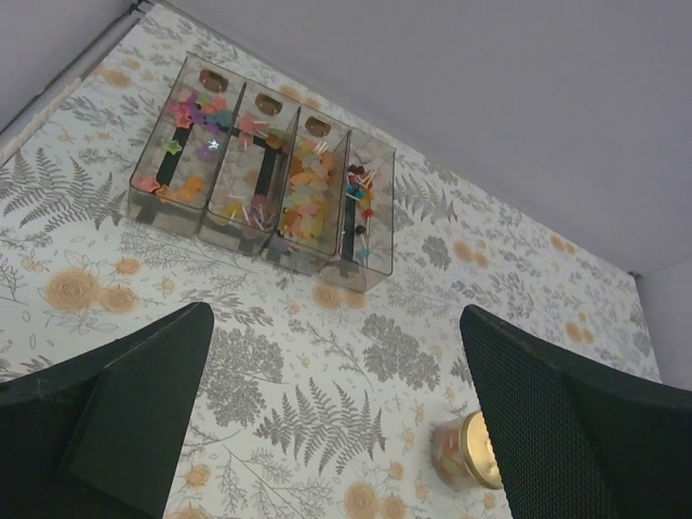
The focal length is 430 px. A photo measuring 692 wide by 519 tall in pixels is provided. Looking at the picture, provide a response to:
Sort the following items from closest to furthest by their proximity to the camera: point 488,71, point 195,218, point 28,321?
point 28,321 < point 195,218 < point 488,71

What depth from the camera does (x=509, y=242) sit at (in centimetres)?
79.1

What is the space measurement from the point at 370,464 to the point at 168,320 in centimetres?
41.1

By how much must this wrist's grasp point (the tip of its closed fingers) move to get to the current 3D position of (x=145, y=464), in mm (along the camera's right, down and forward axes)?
(-45, 30, -48)

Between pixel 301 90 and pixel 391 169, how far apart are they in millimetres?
219

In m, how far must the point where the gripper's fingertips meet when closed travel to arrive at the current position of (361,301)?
0.420

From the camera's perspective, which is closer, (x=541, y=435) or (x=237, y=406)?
(x=541, y=435)

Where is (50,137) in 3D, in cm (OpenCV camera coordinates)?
(-32.0, -14.0, 46.7)

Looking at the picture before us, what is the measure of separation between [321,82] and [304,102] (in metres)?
0.054

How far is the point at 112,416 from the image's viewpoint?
3.40 inches

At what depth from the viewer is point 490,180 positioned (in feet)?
2.724

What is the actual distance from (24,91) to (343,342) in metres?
0.469

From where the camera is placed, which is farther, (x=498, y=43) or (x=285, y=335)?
(x=498, y=43)

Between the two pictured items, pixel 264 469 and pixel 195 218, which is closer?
pixel 264 469

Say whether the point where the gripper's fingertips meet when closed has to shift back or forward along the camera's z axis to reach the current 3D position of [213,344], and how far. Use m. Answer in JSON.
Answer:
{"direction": "forward", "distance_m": 0.300}

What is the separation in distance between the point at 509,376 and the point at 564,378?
0.025 m

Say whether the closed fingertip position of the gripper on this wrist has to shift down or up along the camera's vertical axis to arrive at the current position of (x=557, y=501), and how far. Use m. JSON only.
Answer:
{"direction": "down", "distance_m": 0.030}

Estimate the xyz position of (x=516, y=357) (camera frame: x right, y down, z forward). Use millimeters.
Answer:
(44, 23, 103)

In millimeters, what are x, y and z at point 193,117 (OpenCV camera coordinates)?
(-193, -196, 565)

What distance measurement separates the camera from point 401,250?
0.646 metres

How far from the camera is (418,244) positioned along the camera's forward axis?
0.670 meters

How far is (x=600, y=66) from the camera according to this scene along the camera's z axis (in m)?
0.626

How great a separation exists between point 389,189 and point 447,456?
0.361 metres

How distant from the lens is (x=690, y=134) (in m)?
0.688

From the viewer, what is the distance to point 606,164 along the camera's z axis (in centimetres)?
76.2

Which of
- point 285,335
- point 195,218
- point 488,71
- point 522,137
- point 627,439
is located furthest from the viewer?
point 522,137

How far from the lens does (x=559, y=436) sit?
0.083 m
